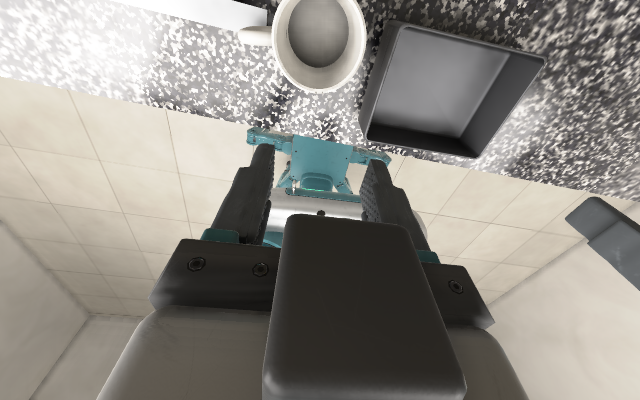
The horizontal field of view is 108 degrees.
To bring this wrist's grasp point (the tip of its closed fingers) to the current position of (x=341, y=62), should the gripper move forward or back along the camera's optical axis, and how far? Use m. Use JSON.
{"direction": "forward", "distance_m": 0.100}

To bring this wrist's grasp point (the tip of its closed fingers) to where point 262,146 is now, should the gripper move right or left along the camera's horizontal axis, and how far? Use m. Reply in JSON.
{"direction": "left", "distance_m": 0.034}

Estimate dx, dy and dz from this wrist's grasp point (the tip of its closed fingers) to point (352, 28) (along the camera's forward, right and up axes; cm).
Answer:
(7.7, 3.3, 15.2)

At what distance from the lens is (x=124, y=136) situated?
130.3cm

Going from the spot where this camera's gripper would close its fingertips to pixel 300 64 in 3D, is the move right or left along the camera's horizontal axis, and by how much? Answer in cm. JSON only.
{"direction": "left", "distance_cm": 2.2}

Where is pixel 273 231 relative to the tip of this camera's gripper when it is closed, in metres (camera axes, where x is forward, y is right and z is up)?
(0.362, -0.104, -0.091)

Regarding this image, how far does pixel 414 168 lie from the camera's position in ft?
4.800

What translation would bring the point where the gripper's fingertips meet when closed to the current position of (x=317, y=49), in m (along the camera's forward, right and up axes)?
(0.114, -0.003, 0.155)

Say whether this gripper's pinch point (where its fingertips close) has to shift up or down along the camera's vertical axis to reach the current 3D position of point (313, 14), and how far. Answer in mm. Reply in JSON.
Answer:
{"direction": "up", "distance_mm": 179}

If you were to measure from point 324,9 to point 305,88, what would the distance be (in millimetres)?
104

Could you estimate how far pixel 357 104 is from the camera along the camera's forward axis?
0.318 metres

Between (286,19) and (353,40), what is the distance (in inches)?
2.73

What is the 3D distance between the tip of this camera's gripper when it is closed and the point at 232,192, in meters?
0.068

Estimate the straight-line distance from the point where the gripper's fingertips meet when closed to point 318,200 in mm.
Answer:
361

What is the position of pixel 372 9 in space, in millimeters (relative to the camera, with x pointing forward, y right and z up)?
(253, 57, 207)

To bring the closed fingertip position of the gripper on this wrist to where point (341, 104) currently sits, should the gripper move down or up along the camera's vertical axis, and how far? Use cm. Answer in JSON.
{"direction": "up", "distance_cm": 11.0}

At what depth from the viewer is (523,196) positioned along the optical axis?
162.3 cm

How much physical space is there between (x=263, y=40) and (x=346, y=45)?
4.29 inches

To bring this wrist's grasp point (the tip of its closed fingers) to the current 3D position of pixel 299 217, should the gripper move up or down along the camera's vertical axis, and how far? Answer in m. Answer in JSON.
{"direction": "down", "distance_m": 0.025}

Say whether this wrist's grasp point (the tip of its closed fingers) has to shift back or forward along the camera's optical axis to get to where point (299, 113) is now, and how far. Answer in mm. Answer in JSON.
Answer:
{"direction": "forward", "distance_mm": 168}
